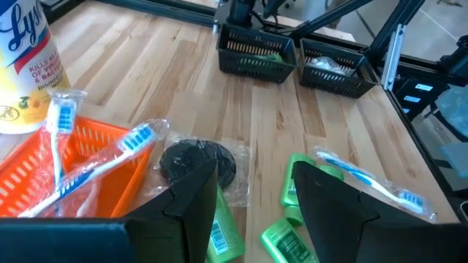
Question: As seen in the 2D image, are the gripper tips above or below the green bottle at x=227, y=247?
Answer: Above.

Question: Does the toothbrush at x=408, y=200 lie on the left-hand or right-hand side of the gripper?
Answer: Right.

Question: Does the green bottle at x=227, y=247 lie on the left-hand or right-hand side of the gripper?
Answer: Left.

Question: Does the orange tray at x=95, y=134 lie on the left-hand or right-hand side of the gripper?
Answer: Left.

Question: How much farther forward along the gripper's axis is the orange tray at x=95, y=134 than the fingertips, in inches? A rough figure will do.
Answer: Around 6 in.

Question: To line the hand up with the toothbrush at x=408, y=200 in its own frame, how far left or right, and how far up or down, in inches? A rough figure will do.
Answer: Right 9 in, down 6 in.

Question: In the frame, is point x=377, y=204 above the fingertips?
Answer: No.

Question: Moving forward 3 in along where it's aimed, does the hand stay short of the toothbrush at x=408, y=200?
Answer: Yes.

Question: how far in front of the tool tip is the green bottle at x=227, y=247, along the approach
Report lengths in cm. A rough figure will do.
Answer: Around 8 cm.

